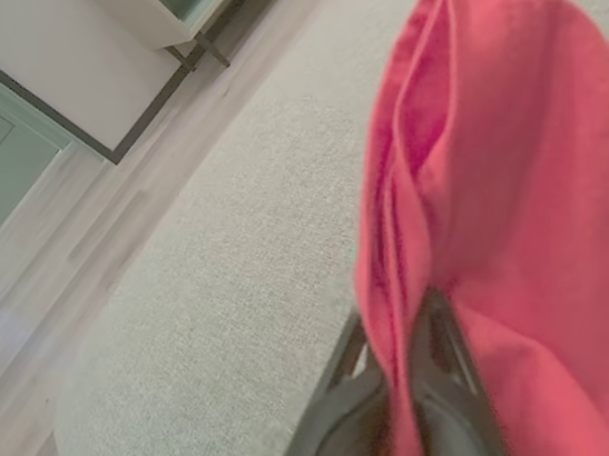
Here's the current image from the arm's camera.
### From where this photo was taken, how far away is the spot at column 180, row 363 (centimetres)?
32.4

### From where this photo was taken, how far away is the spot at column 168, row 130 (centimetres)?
196.5

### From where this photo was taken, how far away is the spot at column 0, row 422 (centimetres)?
156.3

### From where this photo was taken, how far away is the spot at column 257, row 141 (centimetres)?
42.9

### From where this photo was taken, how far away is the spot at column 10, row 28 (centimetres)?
190.6

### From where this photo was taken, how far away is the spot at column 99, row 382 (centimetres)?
40.8

